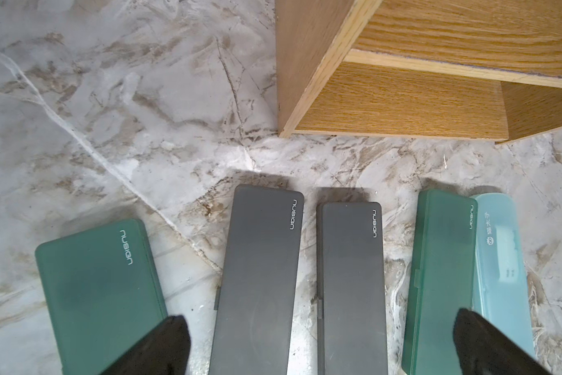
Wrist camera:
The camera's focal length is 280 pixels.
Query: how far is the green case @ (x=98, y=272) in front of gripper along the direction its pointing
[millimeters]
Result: 100 mm.
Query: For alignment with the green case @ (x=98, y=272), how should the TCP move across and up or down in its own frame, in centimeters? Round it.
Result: 18 cm left, 8 cm down.
